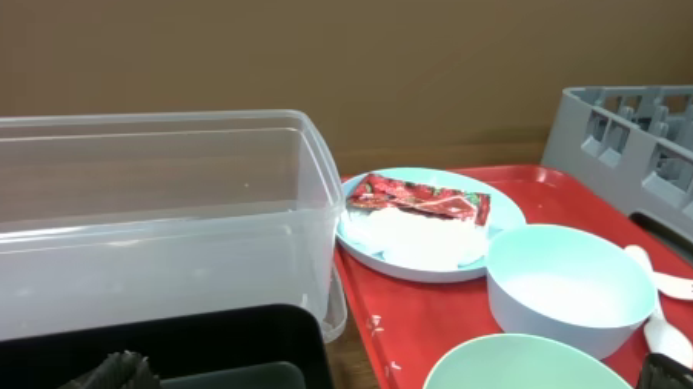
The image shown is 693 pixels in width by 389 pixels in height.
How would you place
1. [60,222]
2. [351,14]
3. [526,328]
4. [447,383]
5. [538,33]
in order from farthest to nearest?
[538,33]
[351,14]
[60,222]
[526,328]
[447,383]

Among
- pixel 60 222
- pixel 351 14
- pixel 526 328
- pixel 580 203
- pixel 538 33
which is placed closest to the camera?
pixel 526 328

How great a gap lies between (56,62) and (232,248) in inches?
14.65

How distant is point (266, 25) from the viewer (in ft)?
1.842

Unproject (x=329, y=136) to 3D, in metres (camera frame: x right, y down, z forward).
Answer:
(-0.019, -0.073, 0.636)

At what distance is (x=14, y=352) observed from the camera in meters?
0.286

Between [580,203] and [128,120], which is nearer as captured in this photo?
[128,120]

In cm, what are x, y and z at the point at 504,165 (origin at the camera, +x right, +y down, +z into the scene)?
(20.4, -3.8, 62.3)

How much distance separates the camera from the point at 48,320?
0.288 metres

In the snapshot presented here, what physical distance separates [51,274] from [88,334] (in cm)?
4.2

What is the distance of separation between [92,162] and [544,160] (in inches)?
19.18

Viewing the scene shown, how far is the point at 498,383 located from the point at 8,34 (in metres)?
0.543

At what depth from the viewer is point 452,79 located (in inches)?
25.16

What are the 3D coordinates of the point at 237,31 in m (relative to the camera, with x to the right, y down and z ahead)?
(-0.116, -0.177, 0.559)

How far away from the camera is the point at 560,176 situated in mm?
558

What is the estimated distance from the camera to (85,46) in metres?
0.535

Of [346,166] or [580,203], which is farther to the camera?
[346,166]

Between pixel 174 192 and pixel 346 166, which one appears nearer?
pixel 174 192

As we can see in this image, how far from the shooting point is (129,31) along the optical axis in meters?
0.537

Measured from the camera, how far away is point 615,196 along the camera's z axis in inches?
19.42

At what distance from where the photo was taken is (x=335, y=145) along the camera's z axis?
644mm

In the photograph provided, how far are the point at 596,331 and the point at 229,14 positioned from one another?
1.537 feet

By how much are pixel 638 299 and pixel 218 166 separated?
355mm
